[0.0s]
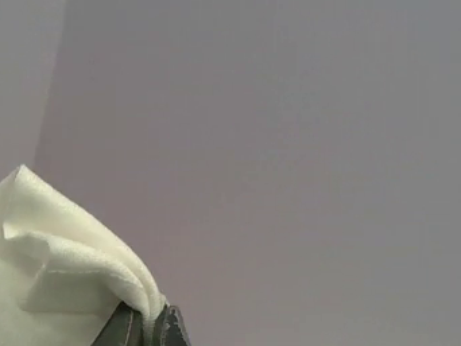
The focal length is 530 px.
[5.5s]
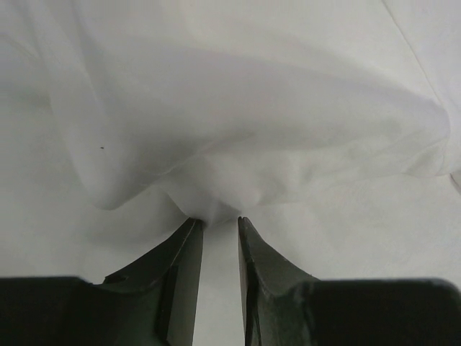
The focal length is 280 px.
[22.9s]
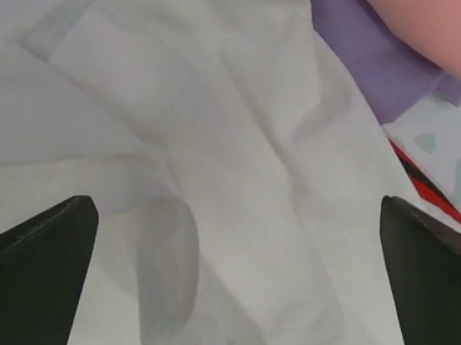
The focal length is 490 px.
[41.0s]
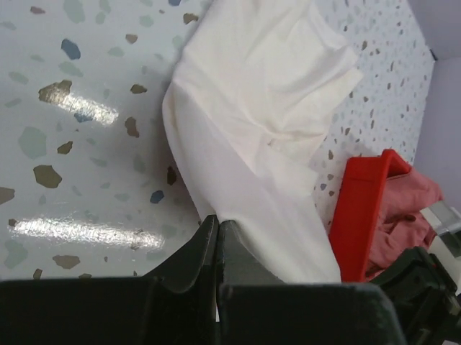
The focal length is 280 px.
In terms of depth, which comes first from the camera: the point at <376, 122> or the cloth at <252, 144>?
cloth at <252, 144>
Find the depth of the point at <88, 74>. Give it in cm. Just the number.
23.1
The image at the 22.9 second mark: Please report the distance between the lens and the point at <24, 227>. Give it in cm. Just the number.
11.9
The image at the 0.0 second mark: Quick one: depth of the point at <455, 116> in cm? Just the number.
48.2
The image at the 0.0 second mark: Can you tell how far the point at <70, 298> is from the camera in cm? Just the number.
13.9
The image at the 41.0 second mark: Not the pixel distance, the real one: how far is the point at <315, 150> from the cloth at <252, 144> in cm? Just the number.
17.5
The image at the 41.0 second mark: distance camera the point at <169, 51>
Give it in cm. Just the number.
27.5
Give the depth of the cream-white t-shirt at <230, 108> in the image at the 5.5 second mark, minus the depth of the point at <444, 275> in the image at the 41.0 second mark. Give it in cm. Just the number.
-14.2
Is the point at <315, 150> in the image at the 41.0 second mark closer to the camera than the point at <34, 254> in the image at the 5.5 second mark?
no
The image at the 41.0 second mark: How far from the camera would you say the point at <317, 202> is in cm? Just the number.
47.3
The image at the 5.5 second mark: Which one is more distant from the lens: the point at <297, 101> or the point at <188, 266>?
point at <297, 101>
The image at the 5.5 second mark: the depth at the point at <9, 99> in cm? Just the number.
11.7
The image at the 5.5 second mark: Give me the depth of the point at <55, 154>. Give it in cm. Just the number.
12.8
